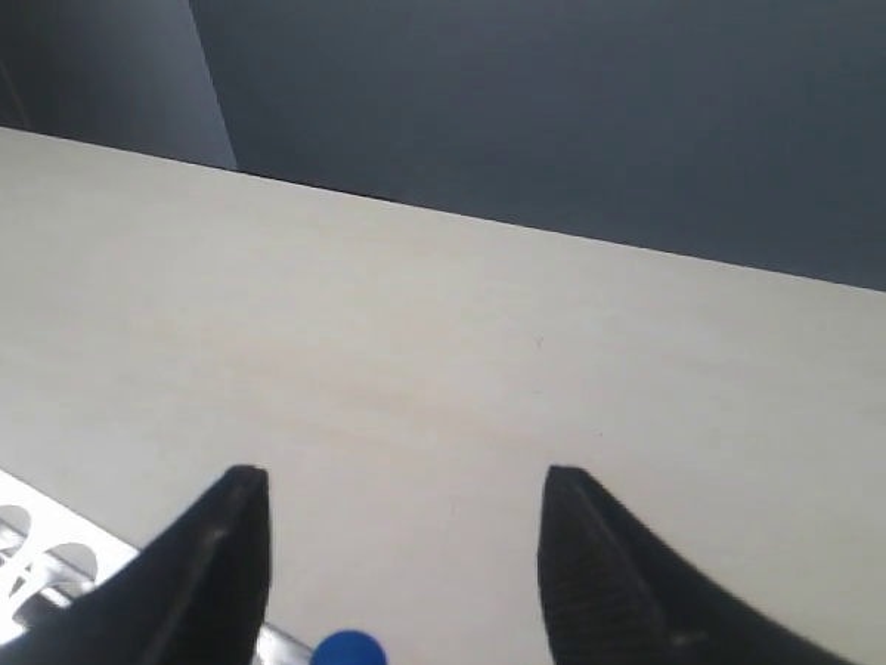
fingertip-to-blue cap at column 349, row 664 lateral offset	Left by 0.009m.
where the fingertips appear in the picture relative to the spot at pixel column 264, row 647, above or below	Above.
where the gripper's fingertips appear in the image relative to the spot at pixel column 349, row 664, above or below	Above.
